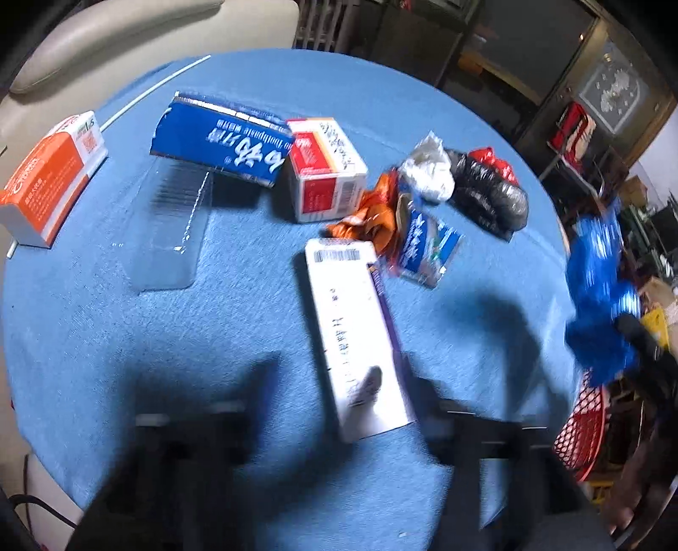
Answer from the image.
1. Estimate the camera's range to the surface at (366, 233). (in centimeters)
Maybe 17.0 centimeters.
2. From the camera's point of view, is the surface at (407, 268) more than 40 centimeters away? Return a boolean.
False
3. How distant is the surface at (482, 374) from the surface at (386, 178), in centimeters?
My estimate is 16.0 centimeters.
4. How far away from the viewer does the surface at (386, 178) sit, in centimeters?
It's roughly 17.5 centimeters from the lens.
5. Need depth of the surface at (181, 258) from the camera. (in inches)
It's about 6.2 inches away.
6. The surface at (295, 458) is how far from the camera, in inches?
It's about 4.7 inches away.
